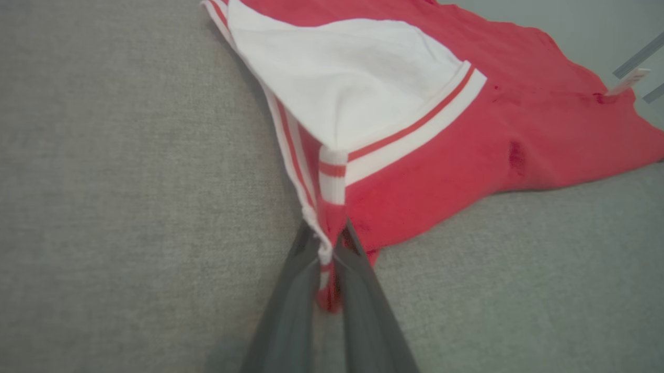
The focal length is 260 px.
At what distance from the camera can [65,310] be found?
6.3 centimetres

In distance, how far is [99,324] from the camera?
64 millimetres

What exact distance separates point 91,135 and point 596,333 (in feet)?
0.803

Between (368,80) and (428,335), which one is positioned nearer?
(428,335)

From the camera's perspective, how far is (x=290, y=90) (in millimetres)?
117

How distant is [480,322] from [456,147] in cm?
8.7

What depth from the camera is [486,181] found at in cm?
13.5

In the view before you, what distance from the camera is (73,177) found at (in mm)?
79

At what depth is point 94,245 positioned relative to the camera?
0.072m

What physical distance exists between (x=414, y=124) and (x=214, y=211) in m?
0.103

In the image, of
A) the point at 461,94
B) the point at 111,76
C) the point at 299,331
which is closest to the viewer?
the point at 299,331

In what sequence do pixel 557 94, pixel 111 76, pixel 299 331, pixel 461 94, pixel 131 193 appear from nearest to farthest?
pixel 299 331, pixel 131 193, pixel 111 76, pixel 461 94, pixel 557 94

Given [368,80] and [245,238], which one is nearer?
[245,238]

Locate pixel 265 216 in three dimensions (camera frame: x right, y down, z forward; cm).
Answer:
(-2.5, 1.1, 9.5)

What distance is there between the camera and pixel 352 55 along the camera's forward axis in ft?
0.460

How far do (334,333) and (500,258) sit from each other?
0.313ft

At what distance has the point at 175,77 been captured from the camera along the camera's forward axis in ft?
0.379

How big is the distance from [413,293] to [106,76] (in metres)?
0.158

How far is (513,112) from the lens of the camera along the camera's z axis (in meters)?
0.180

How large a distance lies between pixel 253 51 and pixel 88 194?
0.092 metres

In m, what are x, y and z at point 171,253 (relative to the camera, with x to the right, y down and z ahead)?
(-0.050, 0.021, 0.078)

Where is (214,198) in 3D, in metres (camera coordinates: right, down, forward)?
(-0.042, 0.004, 0.091)

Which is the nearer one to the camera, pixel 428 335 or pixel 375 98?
pixel 428 335
